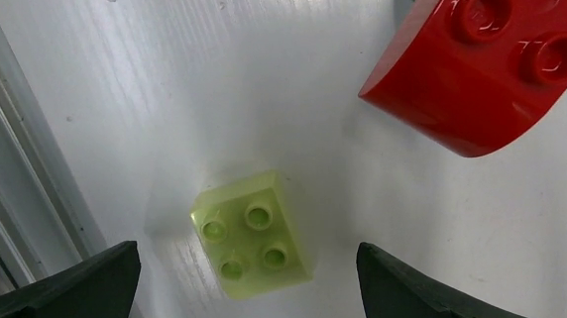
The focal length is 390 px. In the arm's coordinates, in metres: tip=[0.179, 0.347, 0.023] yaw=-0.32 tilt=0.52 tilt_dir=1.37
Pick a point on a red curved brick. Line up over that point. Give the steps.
Red curved brick: at (471, 55)
Spot straight below the gripper: (246, 251)
Gap right in the image ~ 0.049 m
Gap up in the image ~ 0.070 m
Image right, in the arm's axes = (cos(yaw), sin(yaw)) = (cos(-0.32), sin(-0.32)) = (0.949, -0.315)
Image up, in the arm's axes = (-sin(yaw), cos(yaw)) = (0.315, 0.949)
Move = gap right * image right + gap up * image up = 0.049 * (0.949, -0.315) + 0.070 * (0.315, 0.949) = (0.069, 0.051) m
Target = tip + move = (0.179, 0.347) + (0.069, 0.051) = (0.248, 0.398) m
Distance to move = sqrt(0.069**2 + 0.051**2) = 0.086 m
Already lined up (within 0.02 m)? 0.086 >= 0.02, so no
